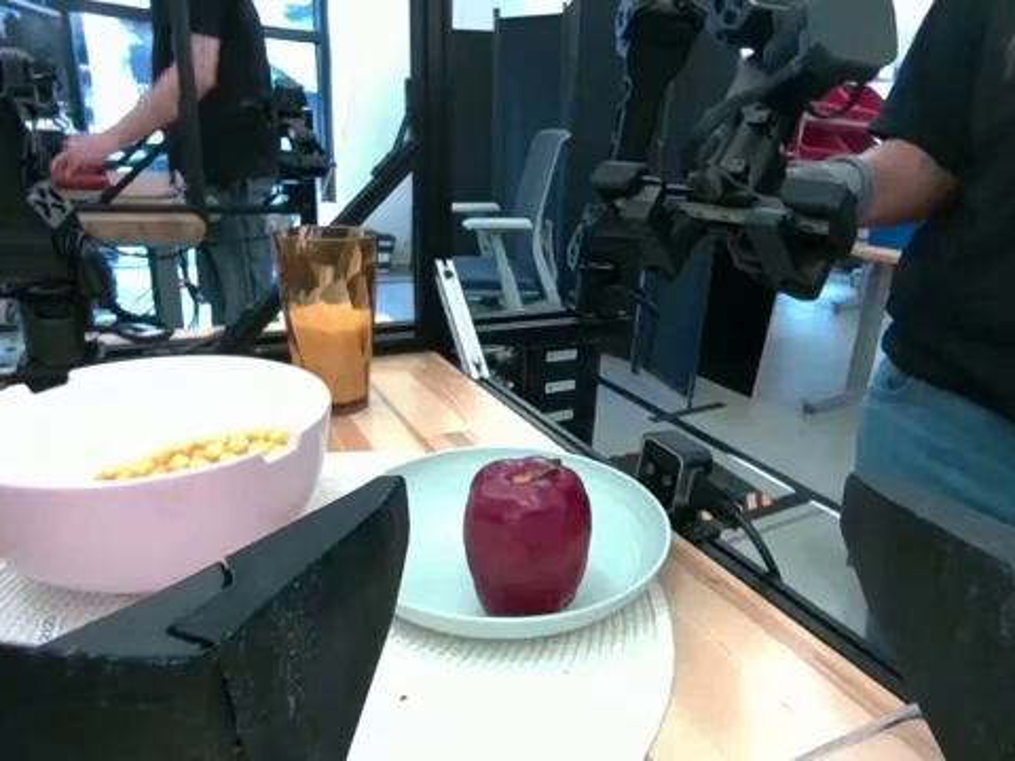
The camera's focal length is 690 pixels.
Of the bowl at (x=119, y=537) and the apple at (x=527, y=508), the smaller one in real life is the apple.
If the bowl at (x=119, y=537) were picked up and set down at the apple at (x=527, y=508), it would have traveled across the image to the right.
